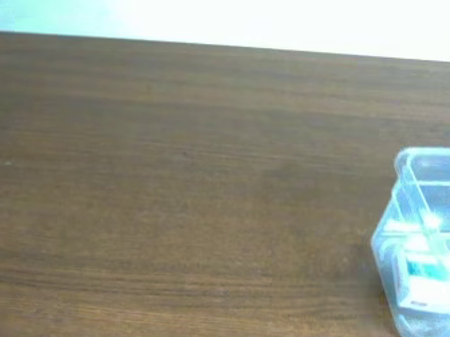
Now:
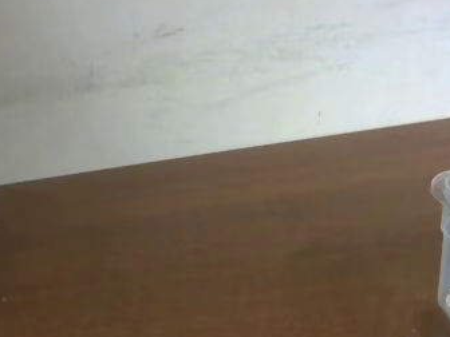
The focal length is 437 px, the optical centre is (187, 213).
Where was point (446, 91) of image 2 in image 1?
out of view
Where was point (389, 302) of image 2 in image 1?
[333, 232]
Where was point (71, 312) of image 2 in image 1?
[69, 188]
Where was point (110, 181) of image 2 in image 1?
[109, 53]
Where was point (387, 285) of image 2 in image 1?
[337, 217]
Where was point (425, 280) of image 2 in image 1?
[367, 219]
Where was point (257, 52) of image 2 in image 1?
out of view
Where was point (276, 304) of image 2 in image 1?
[245, 215]
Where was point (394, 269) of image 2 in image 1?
[346, 204]
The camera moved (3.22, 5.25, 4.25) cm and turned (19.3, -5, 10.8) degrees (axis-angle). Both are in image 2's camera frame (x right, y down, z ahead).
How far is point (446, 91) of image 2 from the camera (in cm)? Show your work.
Match in image 1: out of view, so can't triangulate
Depth by eye ≈ 57.5 cm
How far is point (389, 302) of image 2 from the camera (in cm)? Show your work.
Match in image 1: (333, 232)
Lens distortion: small
Without the rotation = (333, 232) rotated by (-19.3, 5, -10.8) degrees = (404, 355)
Parallax in y = 355 - 302 = 53 px
Pixels from centre = 355 - 213 = 142 px
Depth = (focal length · move down - pixels from centre · move ahead) / parallax = (437 · 5.25 - 142 · 4.25) / 53 = (2294.25 - 603.5) / 53 = 1690.75 / 53 = 31.9 cm
